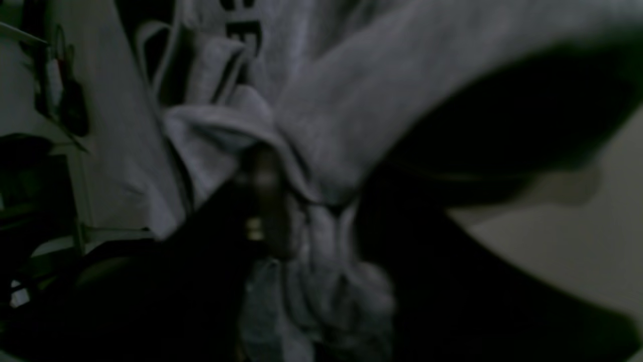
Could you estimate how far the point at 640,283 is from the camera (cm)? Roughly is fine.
about 7 centimeters
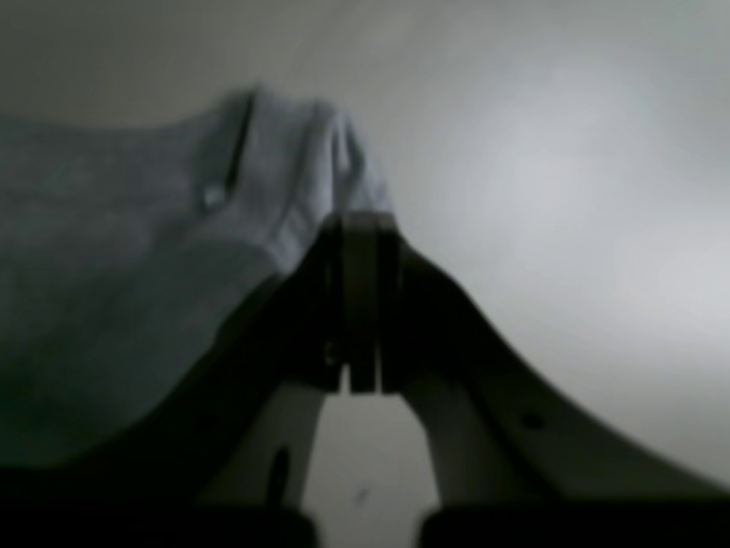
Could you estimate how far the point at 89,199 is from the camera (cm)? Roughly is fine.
about 15 centimeters
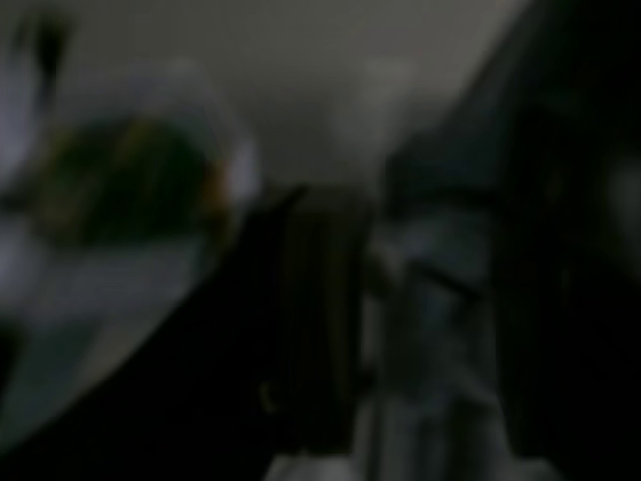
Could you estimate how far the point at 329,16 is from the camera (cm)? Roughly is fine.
about 21 centimeters
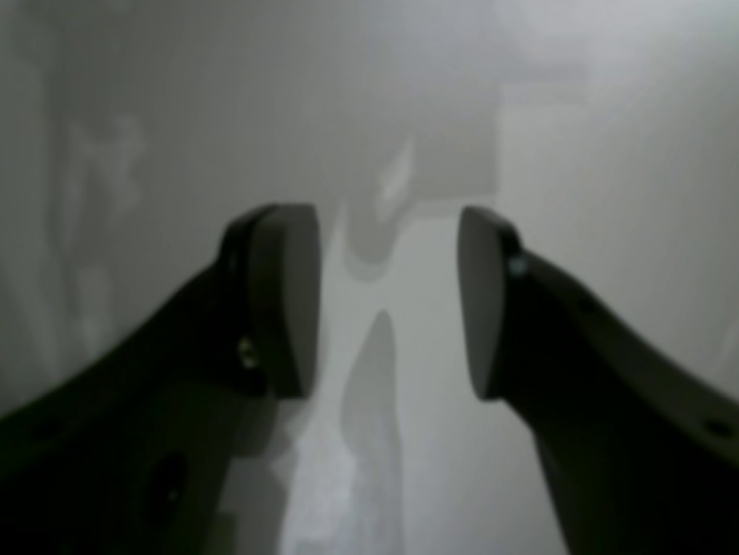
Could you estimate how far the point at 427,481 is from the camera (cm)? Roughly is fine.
about 17 centimeters
